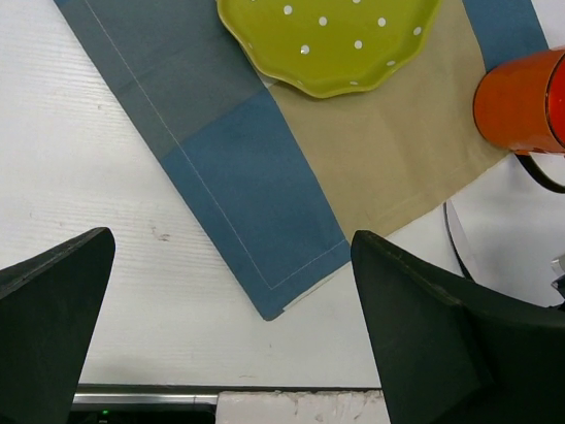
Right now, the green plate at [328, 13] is 10.2 inches from the gripper tips.
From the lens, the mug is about 12.2 inches away.
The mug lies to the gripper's right.
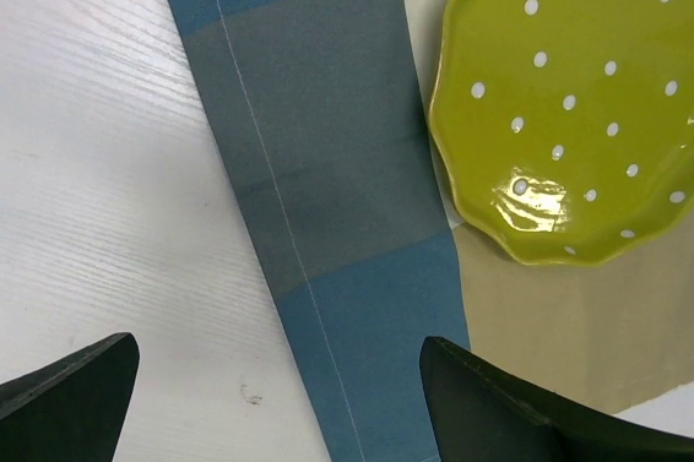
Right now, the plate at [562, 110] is 8.6 inches from the gripper tips.
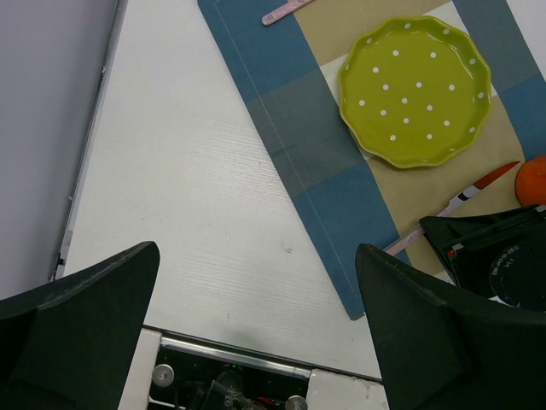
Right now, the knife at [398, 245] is 12.8 inches from the gripper tips.
